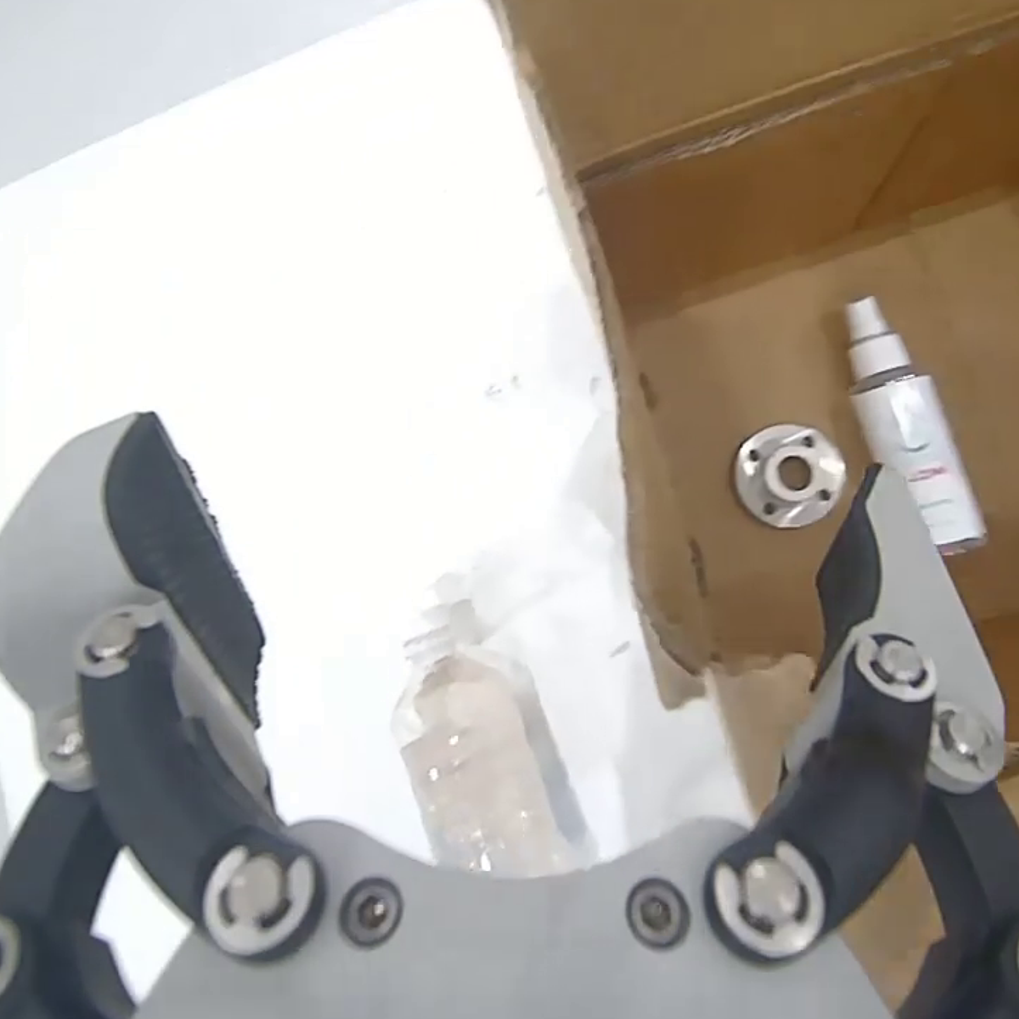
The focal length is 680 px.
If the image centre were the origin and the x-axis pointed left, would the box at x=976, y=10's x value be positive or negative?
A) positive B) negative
B)

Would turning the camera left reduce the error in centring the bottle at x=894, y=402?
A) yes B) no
B)

